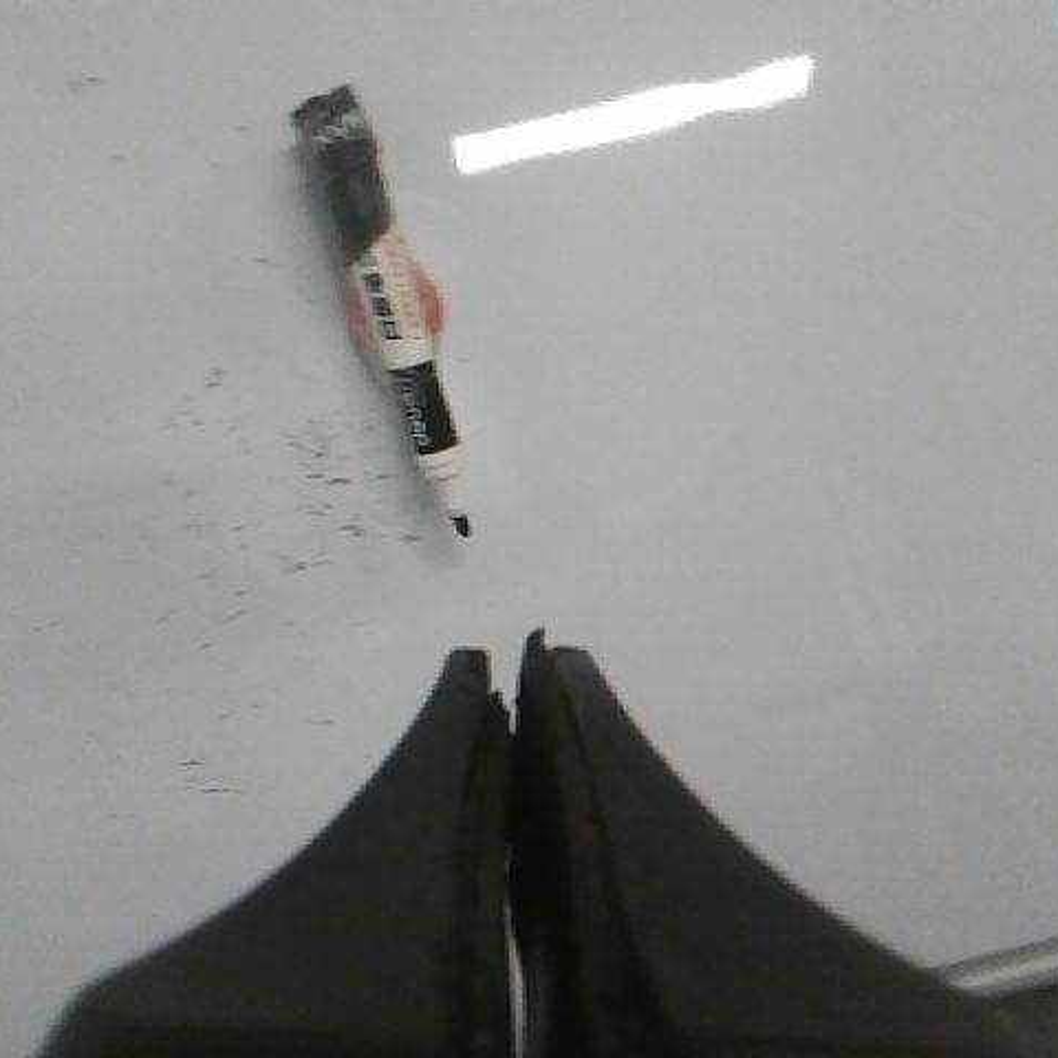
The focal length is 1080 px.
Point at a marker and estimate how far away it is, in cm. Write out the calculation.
Position in the image: (397, 318)
Edges: (311, 100), (462, 481)
Apparent size = √((462 − 311)² + (481 − 100)²) = 410 px
Real size ≈ 11.9 cm
Distance from the camera = focal length × real size ÷ apparent size = 1080 × 11.9 ÷ 410 = 31.3 cm
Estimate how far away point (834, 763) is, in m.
0.397
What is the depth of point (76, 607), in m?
0.359
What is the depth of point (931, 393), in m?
0.370
